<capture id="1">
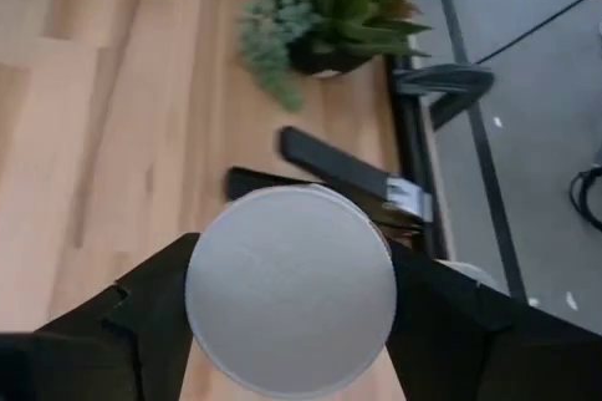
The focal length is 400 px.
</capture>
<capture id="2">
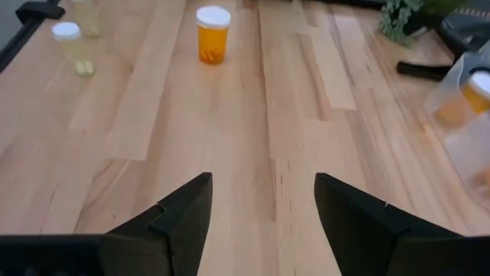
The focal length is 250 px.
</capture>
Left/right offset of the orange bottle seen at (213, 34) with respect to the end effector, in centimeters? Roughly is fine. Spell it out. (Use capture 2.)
left: five centimetres
